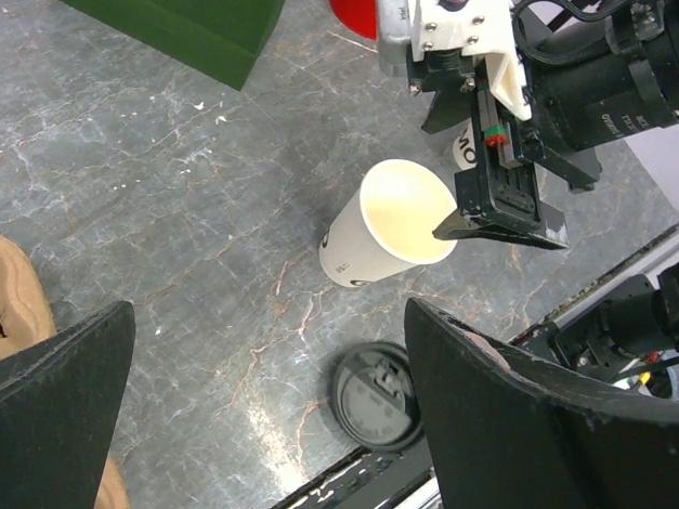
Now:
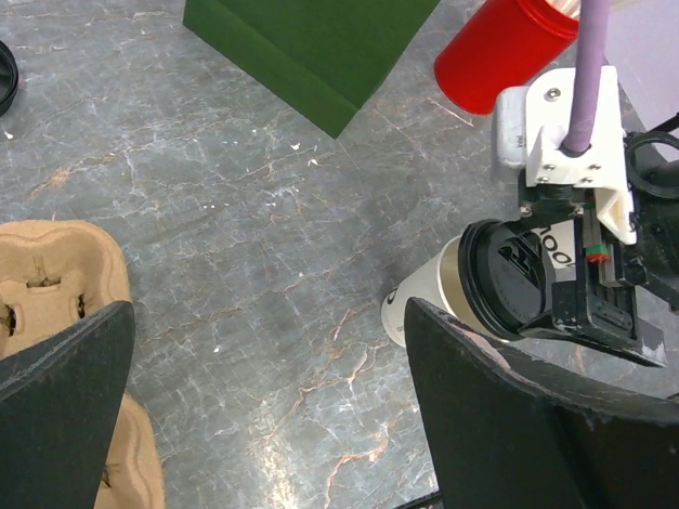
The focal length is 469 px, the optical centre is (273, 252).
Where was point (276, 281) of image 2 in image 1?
[206, 248]
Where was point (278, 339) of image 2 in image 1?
[220, 306]
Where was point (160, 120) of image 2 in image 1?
[47, 105]
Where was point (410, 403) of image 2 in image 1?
[365, 338]
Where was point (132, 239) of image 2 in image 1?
[43, 238]
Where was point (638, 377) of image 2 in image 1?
[570, 265]
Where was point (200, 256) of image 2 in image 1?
[121, 239]
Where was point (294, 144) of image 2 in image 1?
[197, 104]
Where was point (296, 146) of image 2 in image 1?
[200, 106]
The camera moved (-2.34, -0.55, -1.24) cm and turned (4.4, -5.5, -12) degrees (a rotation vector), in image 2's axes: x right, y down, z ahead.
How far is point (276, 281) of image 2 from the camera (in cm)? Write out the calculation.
In image 1: (206, 248)
Lens distortion: small
With the camera's turn undone = (206, 248) rotated by (-4.4, 5.5, 12) degrees = (250, 275)
Disparity in x = 250 − 276 = -26 px
Pixels from centre = 250 − 273 = -23 px
Depth = (focal length × move right − pixels from centre × move ahead) ÷ disparity = (469 × (-2.34) − (-23) × (-1.24)) ÷ (-26) = (-1097.46 − 28.52) ÷ (-26) = -1125.98 ÷ (-26) = 43.3 cm
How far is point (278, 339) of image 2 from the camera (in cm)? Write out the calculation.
In image 1: (220, 306)
Lens distortion: small
With the camera's turn undone = (220, 306) rotated by (-4.4, 5.5, 12) degrees = (251, 335)
Disparity in x = 251 − 278 = -27 px
Pixels from centre = 251 − 273 = -22 px
Depth = (focal length × move right − pixels from centre × move ahead) ÷ disparity = (469 × (-2.34) − (-22) × (-1.24)) ÷ (-27) = (-1097.46 − 27.28) ÷ (-27) = -1124.74 ÷ (-27) = 41.7 cm
